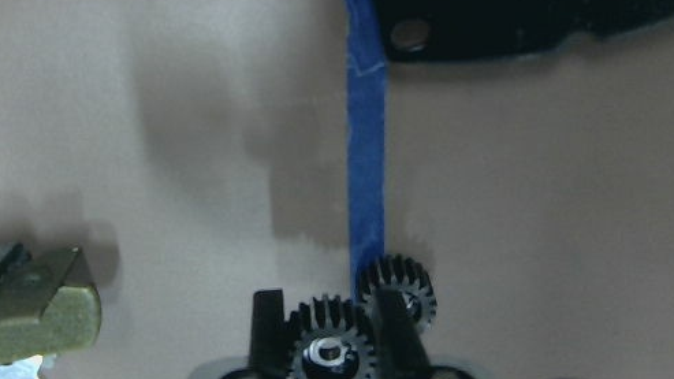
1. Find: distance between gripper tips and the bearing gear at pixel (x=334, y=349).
It's 0.5cm.
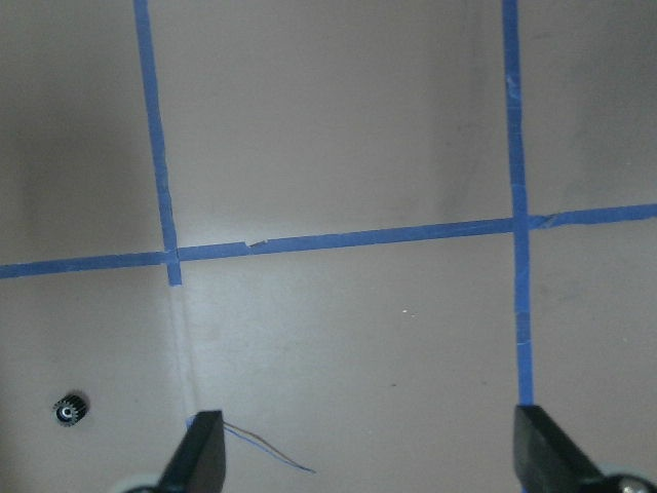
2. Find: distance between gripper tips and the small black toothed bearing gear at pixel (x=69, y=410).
It's 30.3cm.
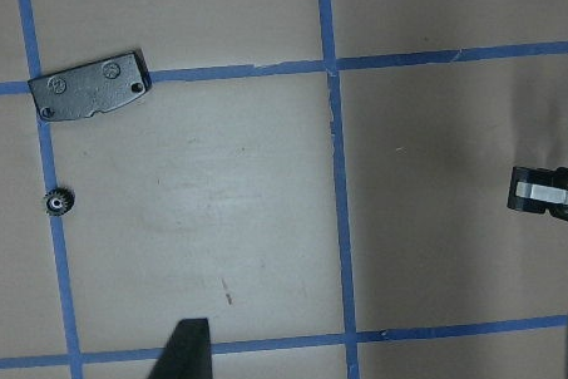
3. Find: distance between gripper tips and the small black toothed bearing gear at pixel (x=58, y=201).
It's 40.3cm.
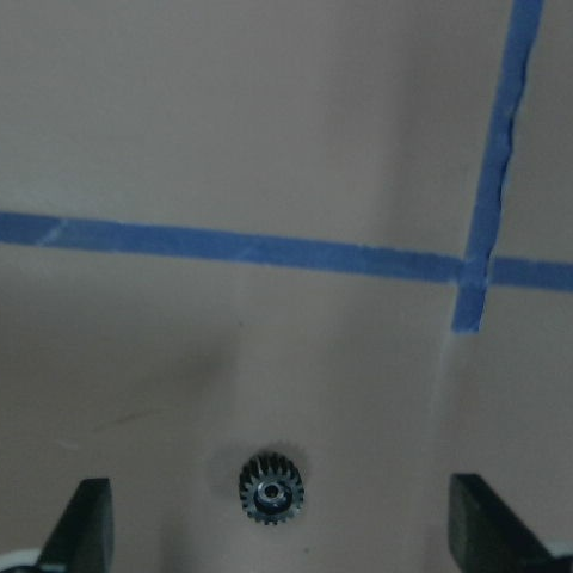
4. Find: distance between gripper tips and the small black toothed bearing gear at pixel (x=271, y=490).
It's 3.3cm.
